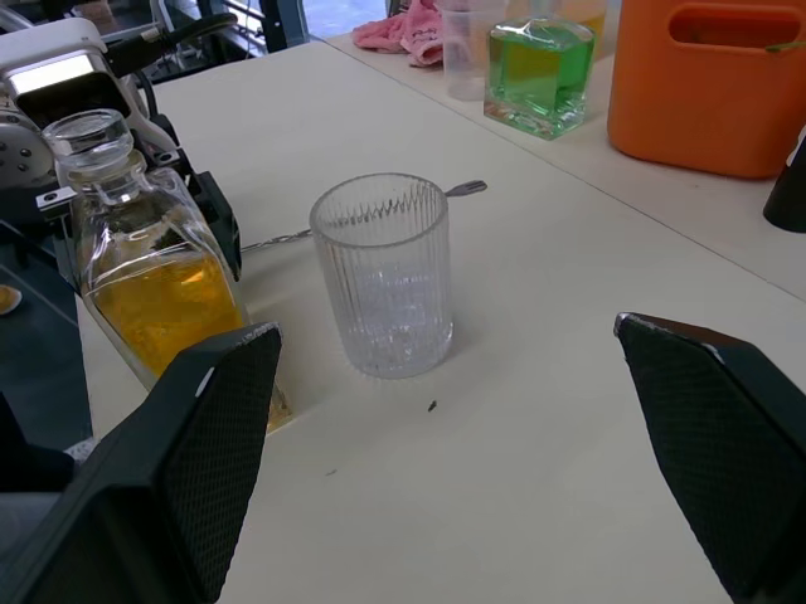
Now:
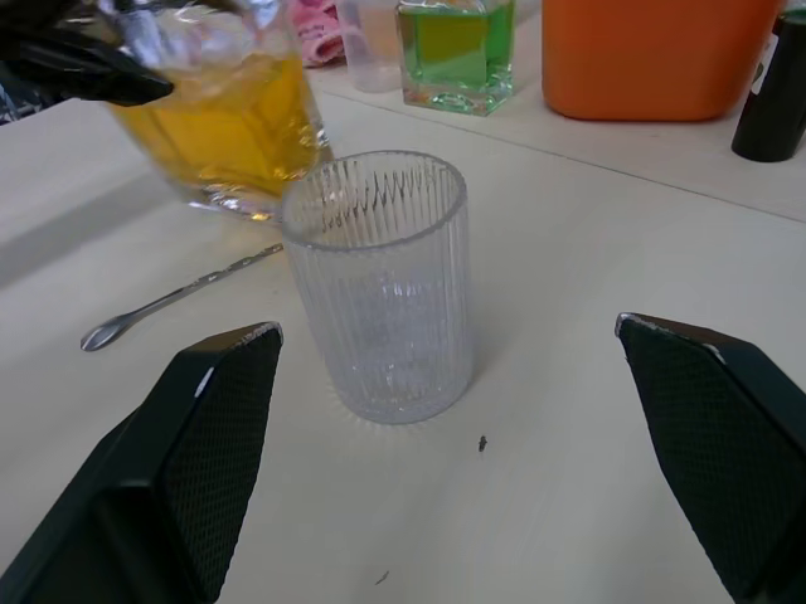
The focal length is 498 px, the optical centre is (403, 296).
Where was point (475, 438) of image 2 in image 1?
[429, 400]
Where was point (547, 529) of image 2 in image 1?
[454, 473]
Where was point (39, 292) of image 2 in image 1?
hidden
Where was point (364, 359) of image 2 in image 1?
[360, 325]
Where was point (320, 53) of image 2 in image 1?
[425, 56]
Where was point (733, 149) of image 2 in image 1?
[764, 213]
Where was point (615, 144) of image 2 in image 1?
[656, 187]
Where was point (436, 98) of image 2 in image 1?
[512, 116]
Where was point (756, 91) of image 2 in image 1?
[789, 163]
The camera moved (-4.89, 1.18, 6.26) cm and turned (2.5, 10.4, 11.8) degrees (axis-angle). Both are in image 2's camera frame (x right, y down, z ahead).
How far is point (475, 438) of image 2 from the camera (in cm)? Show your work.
In image 1: (429, 400)
Lens distortion: small
Without the rotation = (429, 400) rotated by (-2.5, -10.4, -11.8) degrees = (362, 425)
Disparity in x = 362 - 475 = -113 px
Pixels from centre = 362 - 403 = -41 px
Depth = (focal length · move right - pixels from centre · move ahead) / disparity = (498 · (-4.89) - (-41) · 6.26) / (-113) = (-2435.22 - (-256.66)) / (-113) = -2178.56 / (-113) = 19.3 cm
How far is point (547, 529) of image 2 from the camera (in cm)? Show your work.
In image 1: (454, 473)
Lens distortion: small
Without the rotation = (454, 473) rotated by (-2.5, -10.4, -11.8) degrees = (402, 491)
Disparity in x = 402 - 547 = -145 px
Pixels from centre = 402 - 403 = -1 px
Depth = (focal length · move right - pixels from centre · move ahead) / disparity = (498 · (-4.89) - (-1) · 6.26) / (-145) = (-2435.22 - (-6.26)) / (-145) = -2428.96 / (-145) = 16.8 cm
